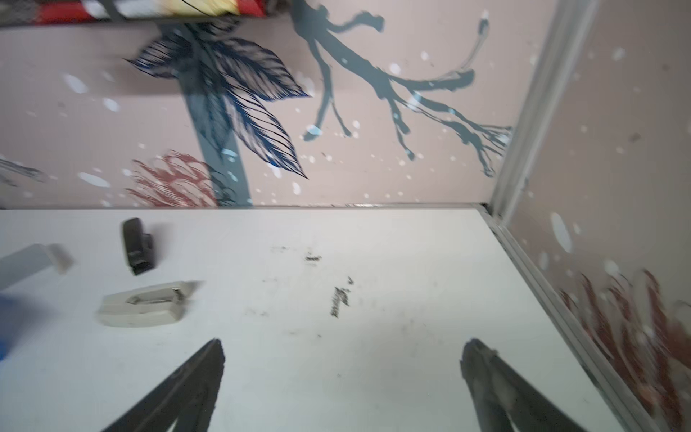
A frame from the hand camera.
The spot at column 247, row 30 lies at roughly 16 in from the camera.
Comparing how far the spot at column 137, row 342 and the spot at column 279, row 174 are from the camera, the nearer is the spot at column 137, row 342.
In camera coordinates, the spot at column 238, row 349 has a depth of 12 in.
